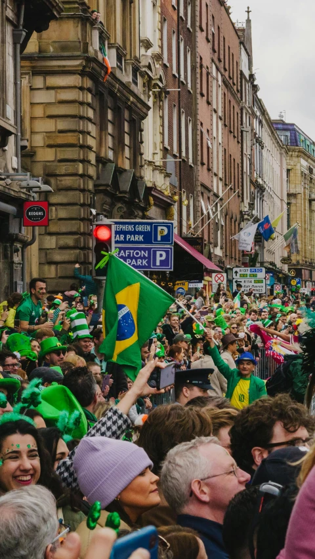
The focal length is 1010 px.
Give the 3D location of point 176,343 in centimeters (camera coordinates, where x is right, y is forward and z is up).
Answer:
(25, 1325, -85)

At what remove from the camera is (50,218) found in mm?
24078

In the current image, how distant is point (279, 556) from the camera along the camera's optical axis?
3199 mm

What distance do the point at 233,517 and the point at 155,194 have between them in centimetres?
2948

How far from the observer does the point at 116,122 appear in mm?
27922

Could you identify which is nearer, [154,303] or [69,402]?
[69,402]

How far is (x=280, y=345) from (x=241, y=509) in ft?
27.6

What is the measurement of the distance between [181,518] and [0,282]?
14.9 metres

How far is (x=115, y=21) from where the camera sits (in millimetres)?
27703

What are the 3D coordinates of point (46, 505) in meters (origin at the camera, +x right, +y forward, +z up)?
(-0.39, 3.51, -0.79)

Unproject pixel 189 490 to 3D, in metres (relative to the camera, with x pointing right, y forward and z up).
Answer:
(0.15, 4.57, -0.96)

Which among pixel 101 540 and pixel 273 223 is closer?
pixel 101 540

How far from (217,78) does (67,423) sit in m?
49.1

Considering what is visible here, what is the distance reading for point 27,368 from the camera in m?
10.2

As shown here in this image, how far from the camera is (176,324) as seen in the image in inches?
712

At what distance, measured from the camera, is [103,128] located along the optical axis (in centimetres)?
2620

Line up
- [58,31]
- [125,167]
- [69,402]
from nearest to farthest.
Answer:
[69,402] < [58,31] < [125,167]

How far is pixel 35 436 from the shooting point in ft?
17.6

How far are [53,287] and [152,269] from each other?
1177cm

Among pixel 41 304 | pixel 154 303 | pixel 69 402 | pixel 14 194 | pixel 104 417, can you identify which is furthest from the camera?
pixel 14 194

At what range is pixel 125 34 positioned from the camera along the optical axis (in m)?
29.3

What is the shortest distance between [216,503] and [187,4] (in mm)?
40962

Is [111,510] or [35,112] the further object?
[35,112]
